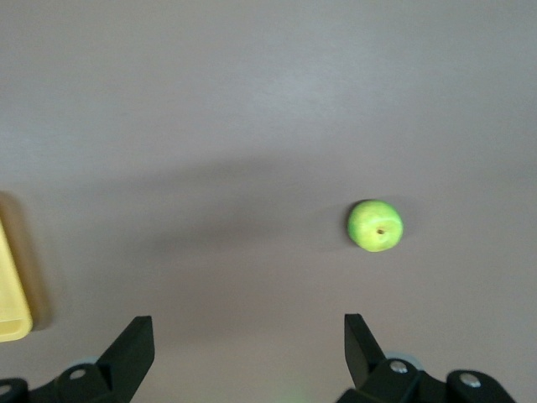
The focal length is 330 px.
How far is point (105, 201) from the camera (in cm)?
54.3
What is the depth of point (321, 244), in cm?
56.8
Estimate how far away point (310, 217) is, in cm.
55.6
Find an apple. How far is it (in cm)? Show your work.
Pixel: (375, 222)
Opposite edges: (347, 225), (403, 225)
Size in the image = 403 - 347 = 56 px
Real size ≈ 8.4 cm
Distance = focal length · real size / size in the image = 330 · 8.4 / 56 = 49.5 cm
